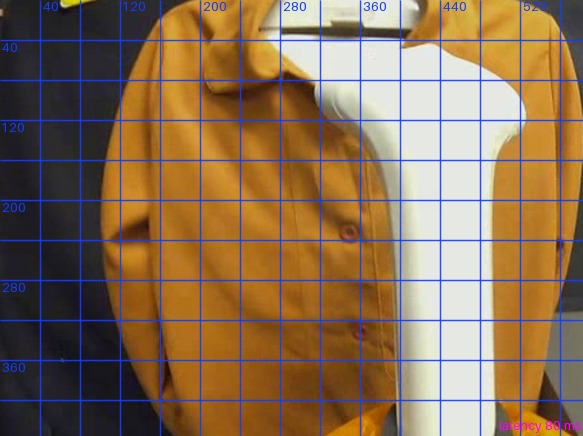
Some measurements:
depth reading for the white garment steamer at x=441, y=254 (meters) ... 0.11
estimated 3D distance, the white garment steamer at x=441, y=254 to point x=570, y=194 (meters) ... 0.28
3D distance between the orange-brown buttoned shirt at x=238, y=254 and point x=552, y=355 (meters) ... 0.31
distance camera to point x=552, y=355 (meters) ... 0.35
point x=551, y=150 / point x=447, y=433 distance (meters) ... 0.31
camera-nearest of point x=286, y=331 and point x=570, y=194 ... point x=570, y=194
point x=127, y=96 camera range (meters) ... 0.40
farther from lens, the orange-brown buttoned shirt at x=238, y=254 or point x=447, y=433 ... orange-brown buttoned shirt at x=238, y=254
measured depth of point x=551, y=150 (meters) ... 0.32
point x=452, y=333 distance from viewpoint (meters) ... 0.11
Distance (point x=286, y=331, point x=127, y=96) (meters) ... 0.29
